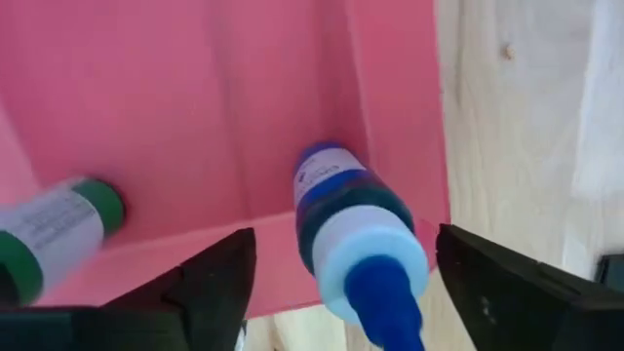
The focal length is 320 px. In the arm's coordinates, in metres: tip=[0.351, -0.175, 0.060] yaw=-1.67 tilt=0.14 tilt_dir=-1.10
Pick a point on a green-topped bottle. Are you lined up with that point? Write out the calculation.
Green-topped bottle: at (54, 234)
Going straight down, the gripper lands at: (343, 233)
Offset right in the picture ~ -0.108 m
Offset up in the picture ~ -0.004 m
Picture right, in the arm's axes = (cos(yaw), sin(yaw)) = (cos(-1.67), sin(-1.67)) = (-0.099, -0.995)
Picture up, in the arm's axes = (-sin(yaw), cos(yaw)) = (0.995, -0.099)
Move = offset right * picture right + offset up * picture up = -0.108 * (-0.099, -0.995) + (-0.004) * (0.995, -0.099) = (0.007, 0.108) m
New position = tip + move = (0.351, -0.175) + (0.007, 0.108) = (0.358, -0.067) m
Distance to move = sqrt(0.007**2 + 0.108**2) = 0.108 m
Lined up (within 0.02 m)? 0.108 >= 0.02, so no
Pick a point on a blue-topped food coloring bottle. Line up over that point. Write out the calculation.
Blue-topped food coloring bottle: at (356, 234)
Going straight down, the gripper lands at: (343, 233)
Offset right in the picture ~ -0.003 m
Offset up in the picture ~ 0.014 m
Picture right, in the arm's axes = (cos(yaw), sin(yaw)) = (cos(-1.67), sin(-1.67)) = (-0.099, -0.995)
Picture up, in the arm's axes = (-sin(yaw), cos(yaw)) = (0.995, -0.099)
Move = offset right * picture right + offset up * picture up = -0.003 * (-0.099, -0.995) + 0.014 * (0.995, -0.099) = (0.014, 0.002) m
New position = tip + move = (0.351, -0.175) + (0.014, 0.002) = (0.365, -0.173) m
Distance to move = sqrt(0.014**2 + 0.002**2) = 0.014 m
Lined up before moving (within 0.02 m)? 0.014 < 0.02, so yes
